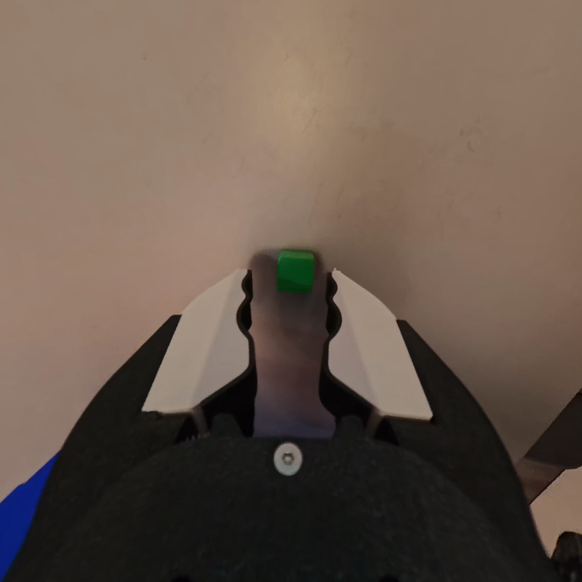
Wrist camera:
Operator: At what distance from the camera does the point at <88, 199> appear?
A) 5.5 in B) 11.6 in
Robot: A)
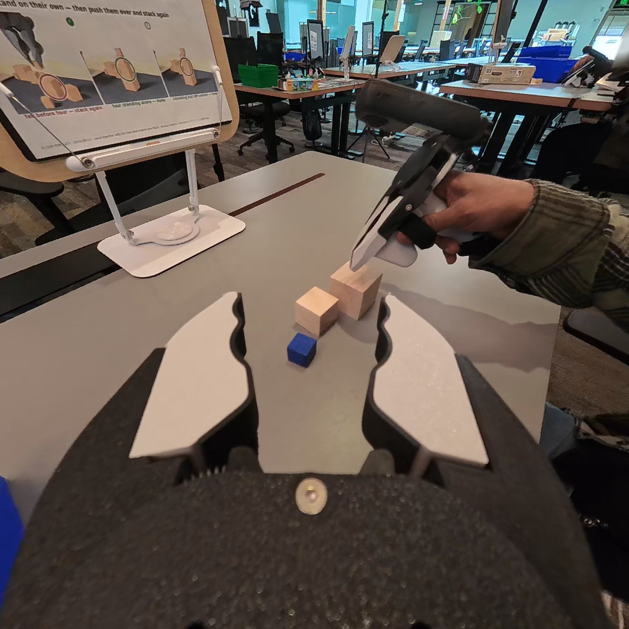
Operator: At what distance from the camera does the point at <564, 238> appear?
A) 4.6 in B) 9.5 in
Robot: B)
